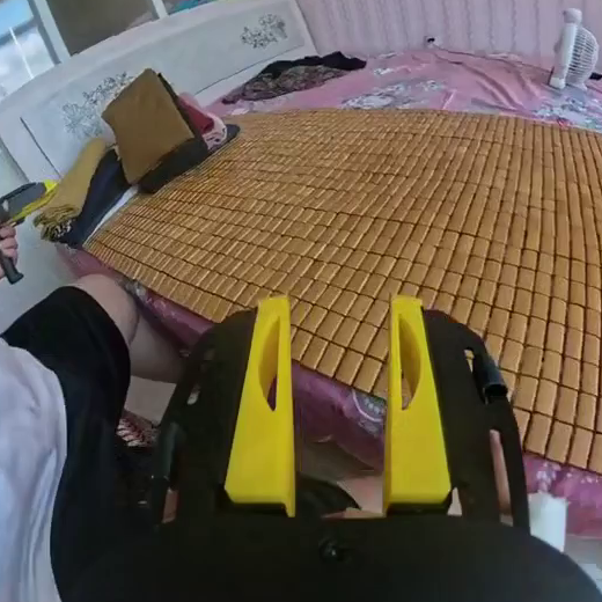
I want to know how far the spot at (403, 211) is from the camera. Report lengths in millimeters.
Roughly 492 mm.
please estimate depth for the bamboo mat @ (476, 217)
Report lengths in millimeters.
Roughly 437 mm.
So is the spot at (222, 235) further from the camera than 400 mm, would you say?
Yes.
